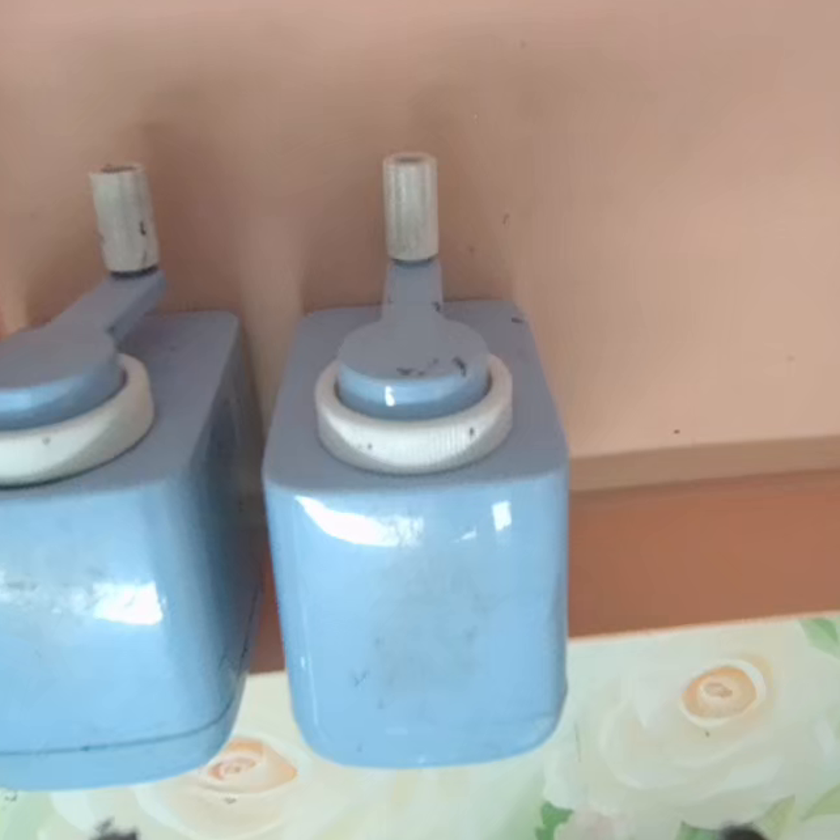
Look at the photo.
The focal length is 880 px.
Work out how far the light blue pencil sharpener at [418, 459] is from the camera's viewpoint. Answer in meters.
approx. 0.144 m
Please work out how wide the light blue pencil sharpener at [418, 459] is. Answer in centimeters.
approx. 5.1 cm
